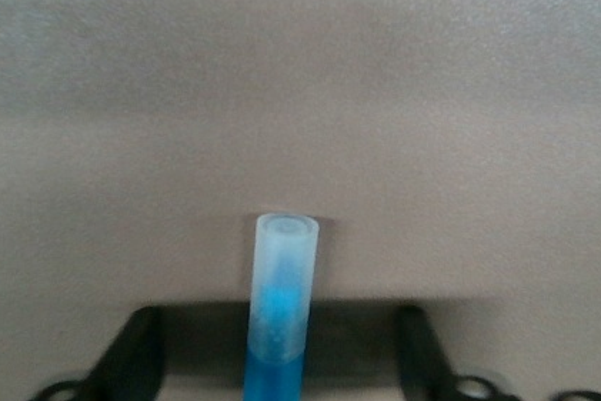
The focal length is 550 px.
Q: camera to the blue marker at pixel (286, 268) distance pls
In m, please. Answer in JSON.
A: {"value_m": 0.134}
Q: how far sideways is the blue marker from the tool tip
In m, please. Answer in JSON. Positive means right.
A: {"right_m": 0.003}
